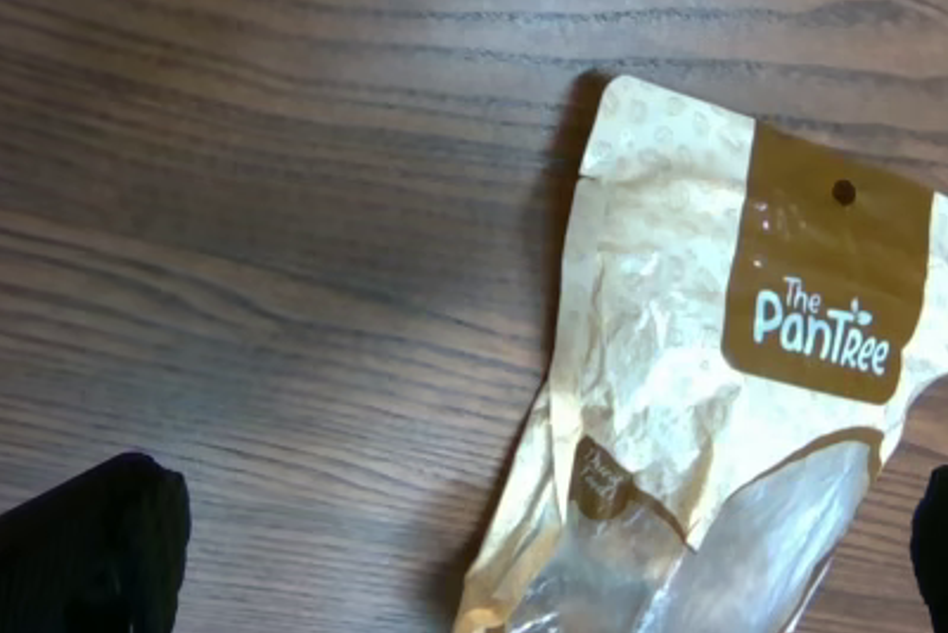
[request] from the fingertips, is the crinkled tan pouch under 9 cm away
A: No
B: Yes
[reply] A
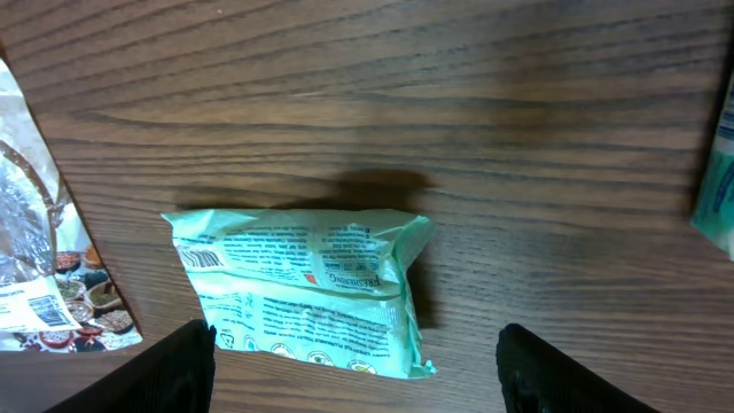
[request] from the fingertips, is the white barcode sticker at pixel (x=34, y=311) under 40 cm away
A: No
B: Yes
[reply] B
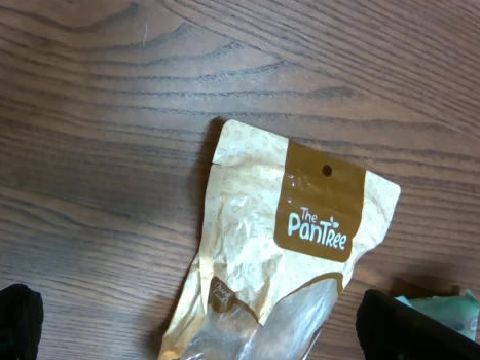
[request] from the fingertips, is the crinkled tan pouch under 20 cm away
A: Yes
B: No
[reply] A
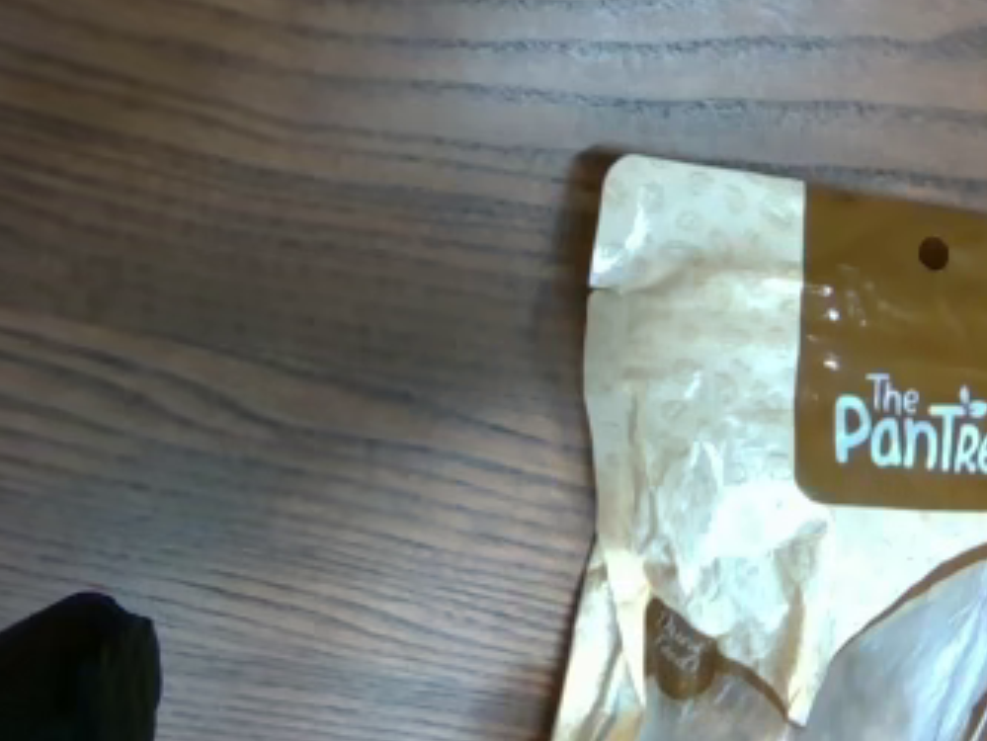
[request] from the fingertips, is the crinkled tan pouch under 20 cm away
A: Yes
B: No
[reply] A
